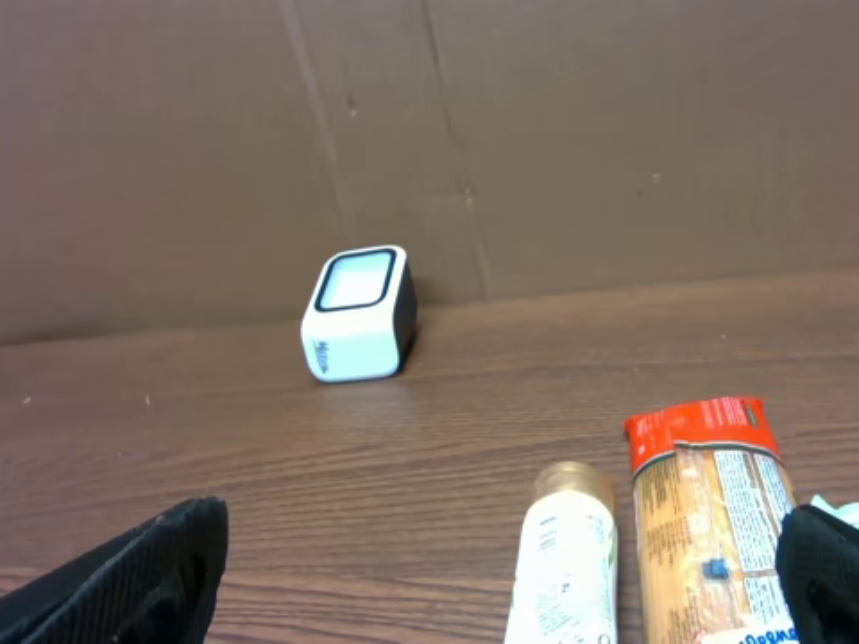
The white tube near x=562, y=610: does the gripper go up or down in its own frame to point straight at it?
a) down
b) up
a)
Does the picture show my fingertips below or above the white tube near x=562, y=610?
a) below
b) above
b)
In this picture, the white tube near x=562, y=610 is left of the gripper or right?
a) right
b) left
a)
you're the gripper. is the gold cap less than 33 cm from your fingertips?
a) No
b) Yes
b)
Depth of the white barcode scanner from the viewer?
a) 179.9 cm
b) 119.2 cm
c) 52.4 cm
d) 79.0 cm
c)
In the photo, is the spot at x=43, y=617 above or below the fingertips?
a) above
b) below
b)
